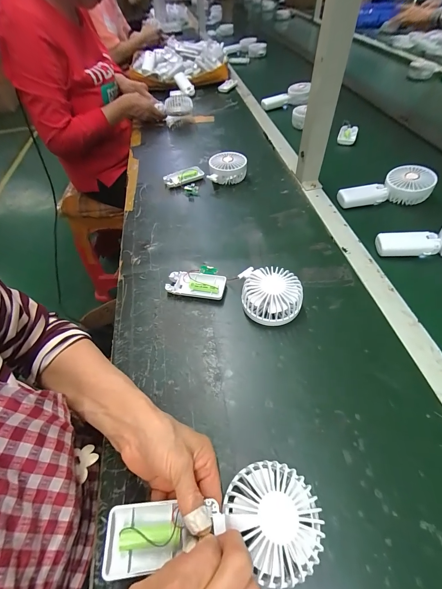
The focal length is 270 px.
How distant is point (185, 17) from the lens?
1.628m

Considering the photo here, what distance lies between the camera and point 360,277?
44.5cm

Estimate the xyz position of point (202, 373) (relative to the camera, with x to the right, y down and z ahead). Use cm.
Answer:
(-2.5, 10.7, 35.6)

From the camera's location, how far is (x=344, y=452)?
0.954 ft

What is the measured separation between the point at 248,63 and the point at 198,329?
138.9cm

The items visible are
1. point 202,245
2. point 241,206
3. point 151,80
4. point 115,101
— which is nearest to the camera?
point 202,245

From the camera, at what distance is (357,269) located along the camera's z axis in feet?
1.513

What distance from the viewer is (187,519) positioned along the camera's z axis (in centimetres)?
21.7

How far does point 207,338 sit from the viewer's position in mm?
389

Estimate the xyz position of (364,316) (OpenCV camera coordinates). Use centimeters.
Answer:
(21.0, 3.3, 39.3)

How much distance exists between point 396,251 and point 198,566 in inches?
20.15

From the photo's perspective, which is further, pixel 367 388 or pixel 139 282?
pixel 139 282

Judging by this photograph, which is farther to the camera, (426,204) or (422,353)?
(426,204)

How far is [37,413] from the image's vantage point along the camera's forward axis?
0.213 m

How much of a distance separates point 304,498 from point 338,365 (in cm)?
16.8

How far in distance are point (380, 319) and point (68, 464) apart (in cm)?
41.3

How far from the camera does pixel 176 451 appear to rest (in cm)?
23.7

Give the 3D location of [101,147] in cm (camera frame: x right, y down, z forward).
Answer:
(-33.0, -40.3, 74.8)

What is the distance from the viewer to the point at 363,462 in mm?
283

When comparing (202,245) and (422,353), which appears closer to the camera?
(422,353)

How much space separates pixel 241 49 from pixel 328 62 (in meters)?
0.990

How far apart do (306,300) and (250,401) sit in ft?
0.591

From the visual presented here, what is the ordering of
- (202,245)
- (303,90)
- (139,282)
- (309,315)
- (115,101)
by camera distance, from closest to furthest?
(309,315) → (139,282) → (202,245) → (115,101) → (303,90)
